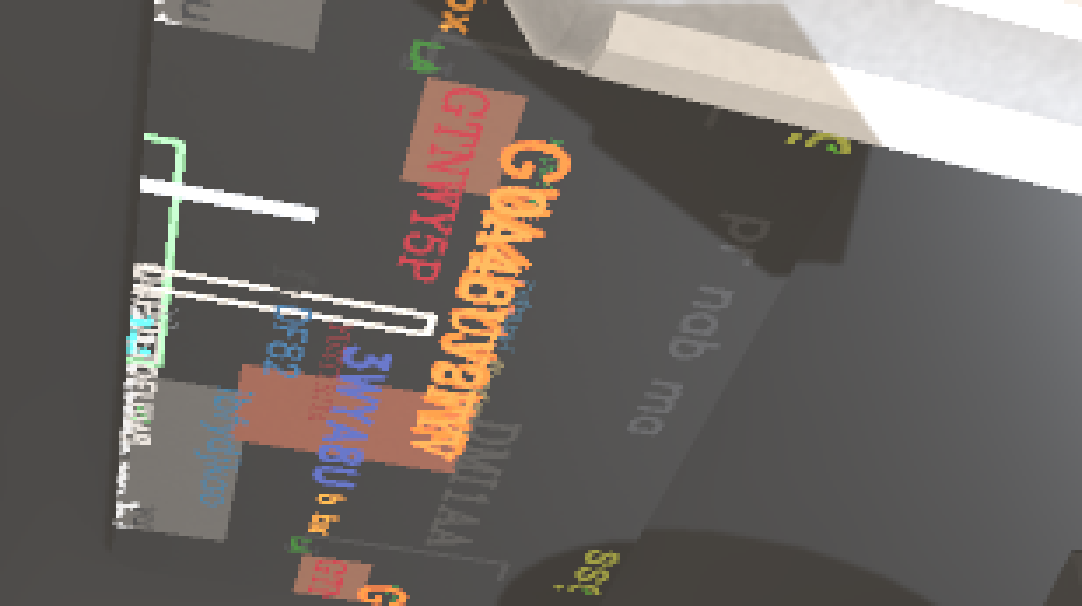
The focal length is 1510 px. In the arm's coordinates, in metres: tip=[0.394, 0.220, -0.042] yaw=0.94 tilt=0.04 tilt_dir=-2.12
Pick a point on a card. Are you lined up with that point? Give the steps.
Card: pixel (425, 288)
Where the gripper would land: (505, 371)
Gap right in the picture ≈ -0.007 m
Gap up in the picture ≈ 0.012 m
Picture right, in the arm's axes = (cos(yaw), sin(yaw)) = (cos(0.94), sin(0.94)) = (0.590, 0.808)
Picture up, in the arm's axes = (-sin(yaw), cos(yaw)) = (-0.808, 0.590)
Move = gap right · picture right + gap up · picture up = -0.007 · (0.590, 0.808) + 0.012 · (-0.808, 0.590) = (-0.014, 0.001) m
New position = tip + move = (0.394, 0.220) + (-0.014, 0.001) = (0.380, 0.221) m
Distance to move = √((-0.014)² + 0.001²) = 0.014 m
Lined up (within 0.02 m)? 0.014 < 0.02, so yes
